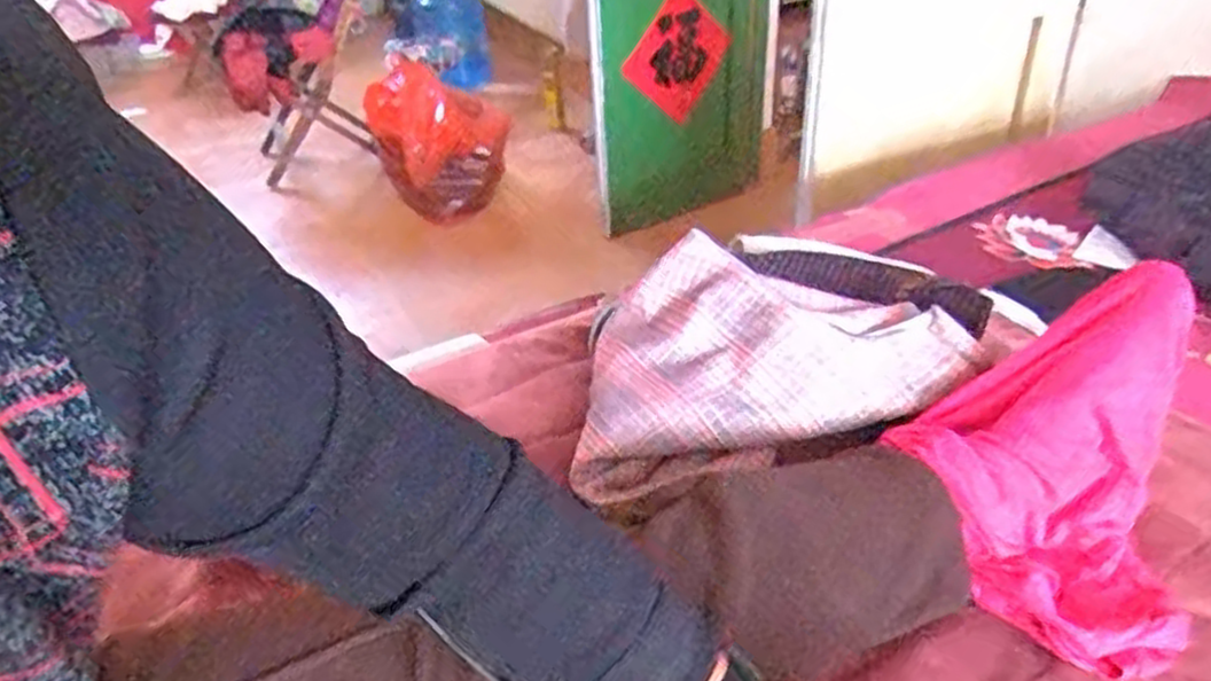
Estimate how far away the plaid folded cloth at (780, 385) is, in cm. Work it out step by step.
Edge pixels: (576, 443), (986, 349)
Actual size ≈ 36.0 cm
Size in pixels = sqrt((986 - 576)^2 + (443 - 349)^2) = 421 px
Focal length ≈ 850 px
Depth = focal length * actual size / size in pixels = 850 * 36.0 / 421 = 72.7 cm
